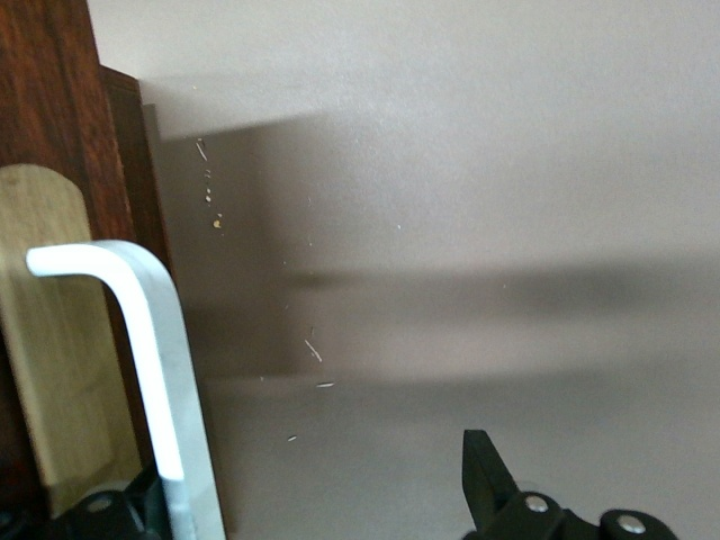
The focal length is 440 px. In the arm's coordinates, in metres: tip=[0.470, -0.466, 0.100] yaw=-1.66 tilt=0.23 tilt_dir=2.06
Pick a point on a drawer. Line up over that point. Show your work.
Drawer: at (51, 336)
Where the gripper would land: (381, 337)
Offset right in the image: about -0.070 m
Offset up in the image: about 0.054 m
Image right, in the arm's axes = (cos(yaw), sin(yaw)) = (cos(-1.66), sin(-1.66)) = (-0.089, -0.996)
Image up, in the arm's axes = (-sin(yaw), cos(yaw)) = (0.996, -0.089)
Move = offset right * image right + offset up * image up = -0.070 * (-0.089, -0.996) + 0.054 * (0.996, -0.089) = (0.060, 0.065) m
Target = tip + move = (0.470, -0.466) + (0.060, 0.065) = (0.530, -0.401) m
Distance to move = sqrt(0.060^2 + 0.065^2) = 0.088 m
Lined up already (within 0.02 m)? 0.088 >= 0.02, so no
